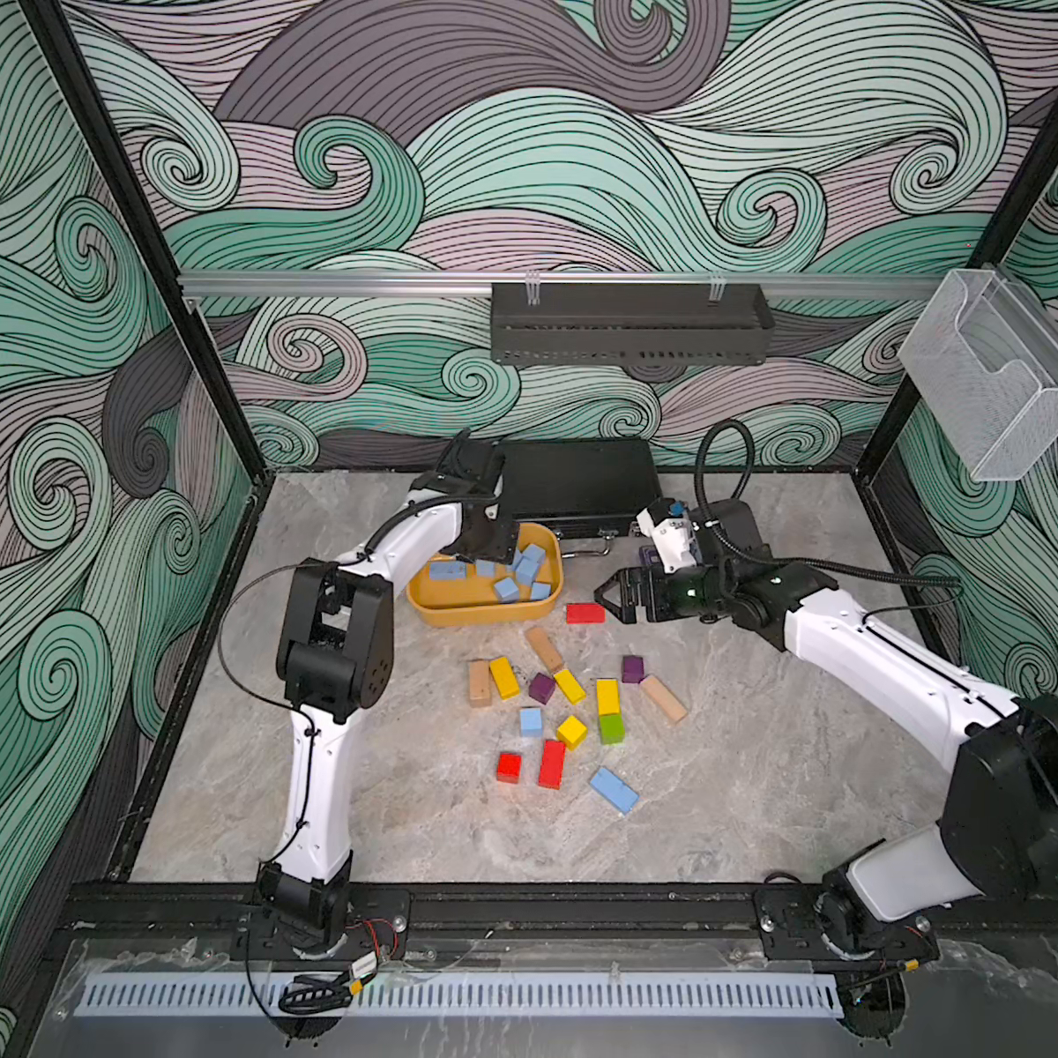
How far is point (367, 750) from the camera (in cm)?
89.0
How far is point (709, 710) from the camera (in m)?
0.93
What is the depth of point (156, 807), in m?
0.84
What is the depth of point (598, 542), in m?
1.12
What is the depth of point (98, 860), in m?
0.83
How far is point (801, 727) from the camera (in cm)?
91.4
